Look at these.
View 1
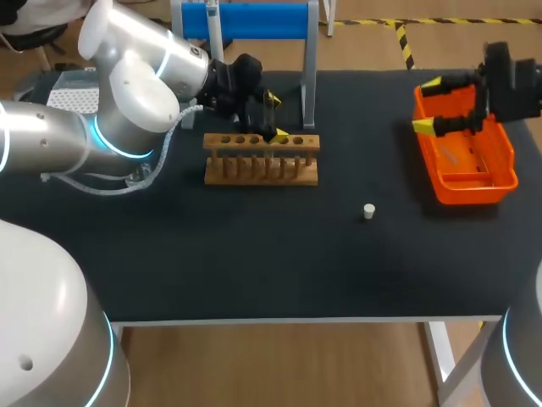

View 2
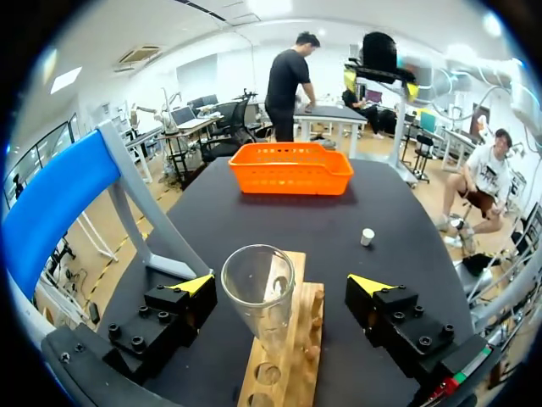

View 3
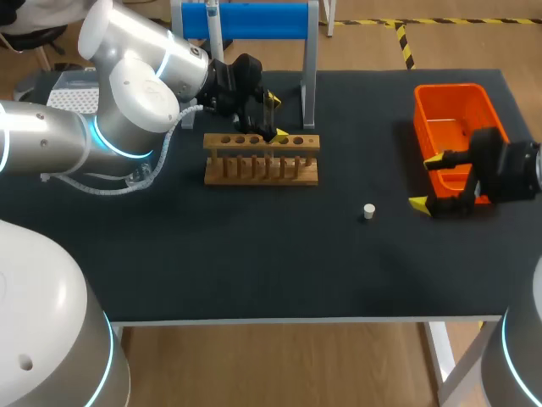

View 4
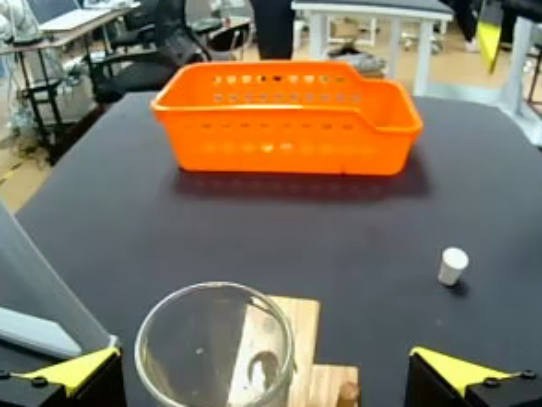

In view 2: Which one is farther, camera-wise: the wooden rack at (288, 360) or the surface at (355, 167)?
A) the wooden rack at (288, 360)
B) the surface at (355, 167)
B)
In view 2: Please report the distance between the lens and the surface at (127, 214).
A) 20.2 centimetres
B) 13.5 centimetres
A)
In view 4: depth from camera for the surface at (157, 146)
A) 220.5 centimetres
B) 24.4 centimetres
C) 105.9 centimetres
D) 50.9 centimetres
D)
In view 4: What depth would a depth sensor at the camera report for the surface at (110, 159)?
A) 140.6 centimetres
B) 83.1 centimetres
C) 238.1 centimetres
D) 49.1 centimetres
D)
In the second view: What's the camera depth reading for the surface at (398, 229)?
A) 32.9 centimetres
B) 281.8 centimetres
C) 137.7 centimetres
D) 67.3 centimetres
A)
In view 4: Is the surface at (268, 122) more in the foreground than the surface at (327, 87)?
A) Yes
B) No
A)
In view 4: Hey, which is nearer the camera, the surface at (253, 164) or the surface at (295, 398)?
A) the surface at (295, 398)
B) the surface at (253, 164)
A)
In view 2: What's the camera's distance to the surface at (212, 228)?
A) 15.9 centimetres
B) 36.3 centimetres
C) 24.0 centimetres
B)
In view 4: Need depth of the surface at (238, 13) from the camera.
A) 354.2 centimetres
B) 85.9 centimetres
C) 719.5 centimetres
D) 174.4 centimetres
A)
